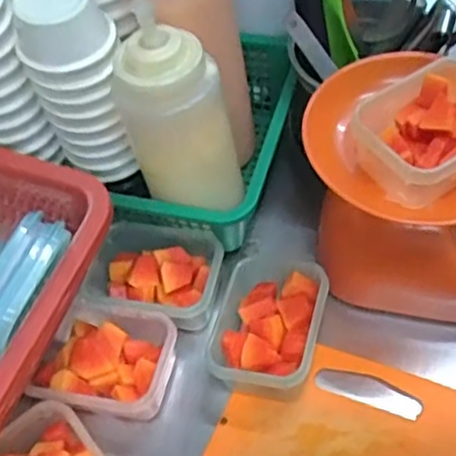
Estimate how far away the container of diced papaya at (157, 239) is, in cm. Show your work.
Opposite edges: (98, 252), (215, 290)
Physical span ≈ 10.5 cm
Apparent span = √((215 − 98)² + (290 − 252)²) = 123 px
Focal length ≈ 660 px
Distance = focal length × physical span ÷ apparent span = 660 × 10.5 ÷ 123 = 56.3 cm
